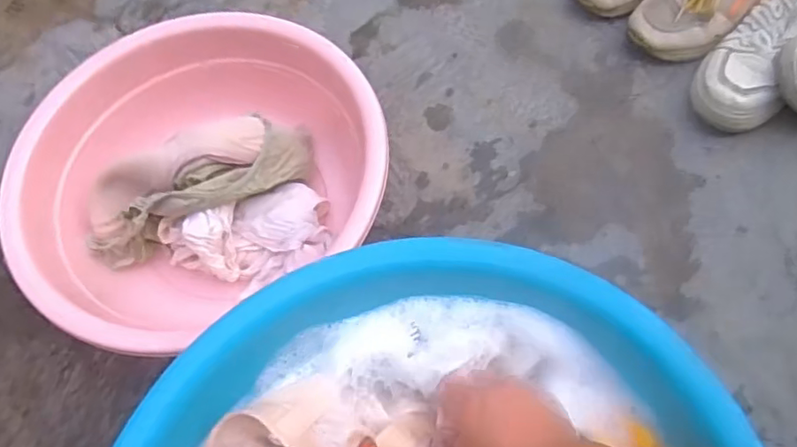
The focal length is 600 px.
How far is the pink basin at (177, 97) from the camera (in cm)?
62.5
